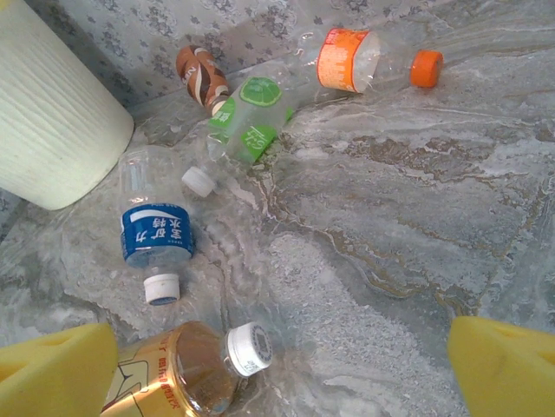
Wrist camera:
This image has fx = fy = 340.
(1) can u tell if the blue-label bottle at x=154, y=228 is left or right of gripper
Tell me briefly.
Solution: Left, that's it.
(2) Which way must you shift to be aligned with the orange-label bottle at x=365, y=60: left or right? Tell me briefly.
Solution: Easy: right.
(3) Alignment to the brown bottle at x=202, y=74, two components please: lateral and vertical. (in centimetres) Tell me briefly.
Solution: 10.1cm to the left and 4.2cm up, roughly.
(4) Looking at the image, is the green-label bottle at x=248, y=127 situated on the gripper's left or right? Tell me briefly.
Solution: My answer: left.
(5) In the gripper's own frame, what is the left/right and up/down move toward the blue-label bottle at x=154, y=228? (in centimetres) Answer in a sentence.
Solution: To center the blue-label bottle at x=154, y=228 on the tool axis, the gripper moves 11.4cm to the left and 7.7cm down.
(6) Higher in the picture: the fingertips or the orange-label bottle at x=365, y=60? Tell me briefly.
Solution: The orange-label bottle at x=365, y=60 is higher in the picture.
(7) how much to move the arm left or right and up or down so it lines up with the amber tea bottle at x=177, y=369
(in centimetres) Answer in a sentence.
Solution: That's 6.3cm to the left and 10.4cm down.
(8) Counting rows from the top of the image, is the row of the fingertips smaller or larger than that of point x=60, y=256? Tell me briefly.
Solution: The row number is larger for the fingertips.
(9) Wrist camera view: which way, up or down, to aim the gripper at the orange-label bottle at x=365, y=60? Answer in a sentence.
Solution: It has to go up to point at the orange-label bottle at x=365, y=60.
